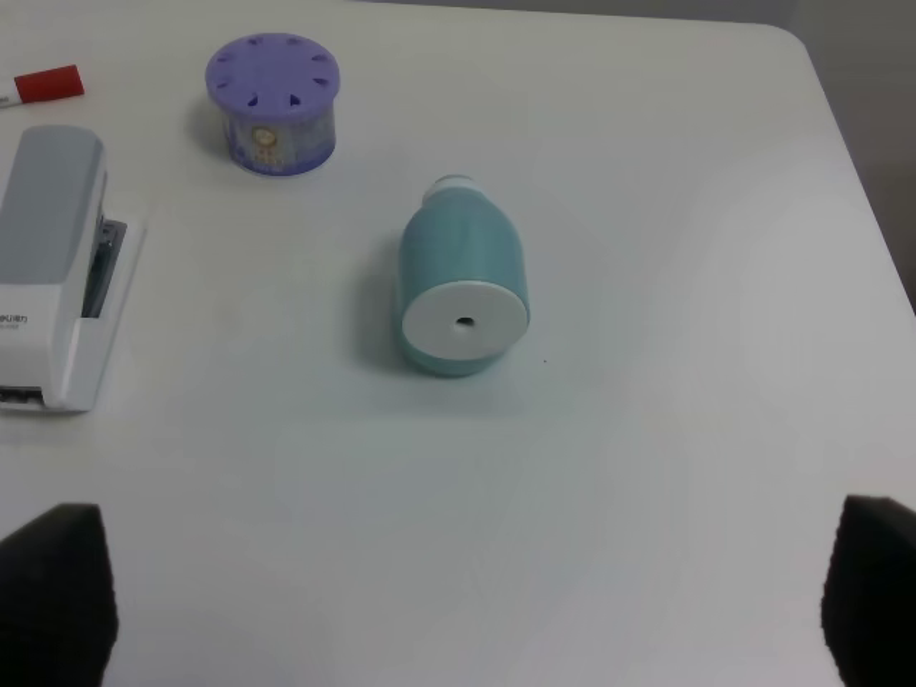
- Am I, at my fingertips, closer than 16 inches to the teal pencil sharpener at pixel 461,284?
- yes
